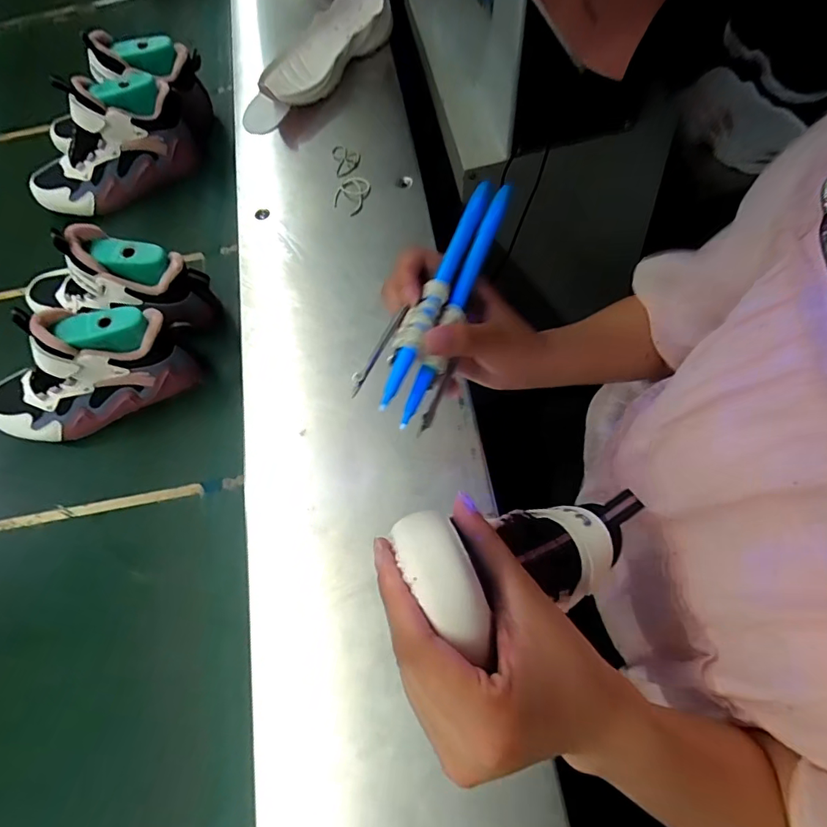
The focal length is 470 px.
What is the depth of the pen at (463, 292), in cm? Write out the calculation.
Edge pixels: (504, 184), (414, 416)
True span parallel to the image plane ≈ 14.9 cm
Apparent span = √((504 - 414)² + (416 - 184)²) = 249 px
Distance = focal length · true span / apparent span = 470 · 14.9 / 249 = 28.1 cm
